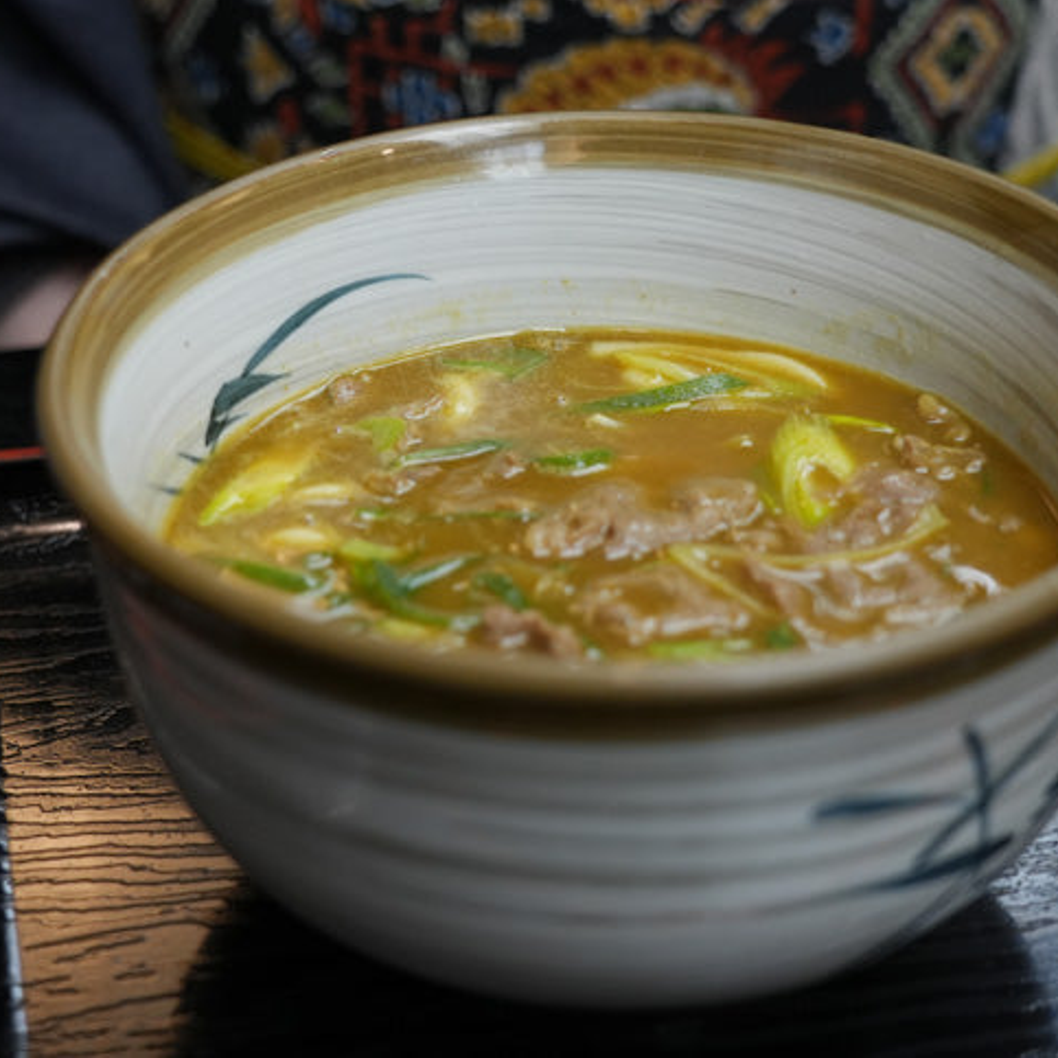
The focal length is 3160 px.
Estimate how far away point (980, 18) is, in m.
0.929
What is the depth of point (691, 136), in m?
0.599
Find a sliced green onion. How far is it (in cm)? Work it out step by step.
Pixel: (667, 395)
Edges: (581, 410), (745, 380)
Size in the image = √((745 - 581)² + (410 - 380)²) = 167 px
True size ≈ 3.2 cm
Distance from the camera = focal length · true size / size in the image = 3160 · 3.2 / 167 = 60.6 cm
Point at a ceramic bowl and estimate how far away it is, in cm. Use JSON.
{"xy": [625, 754], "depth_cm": 44.7}
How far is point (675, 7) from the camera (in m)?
0.901
